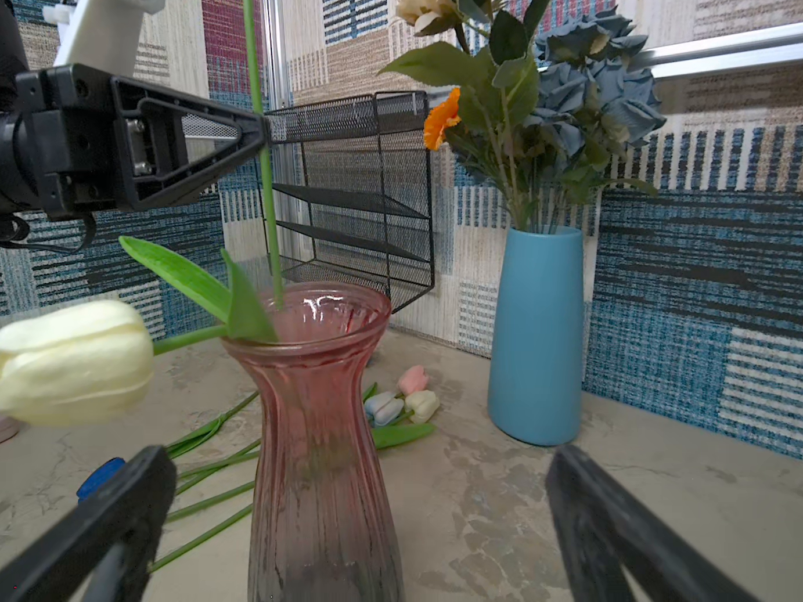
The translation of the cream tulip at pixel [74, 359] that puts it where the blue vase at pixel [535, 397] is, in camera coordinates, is 10.4 inches right, 4.6 inches down and 12.0 inches forward.
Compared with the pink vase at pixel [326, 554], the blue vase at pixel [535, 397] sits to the right in the photo.
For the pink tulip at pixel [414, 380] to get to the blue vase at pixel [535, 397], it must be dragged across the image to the right.
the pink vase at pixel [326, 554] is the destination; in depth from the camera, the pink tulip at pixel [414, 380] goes closer
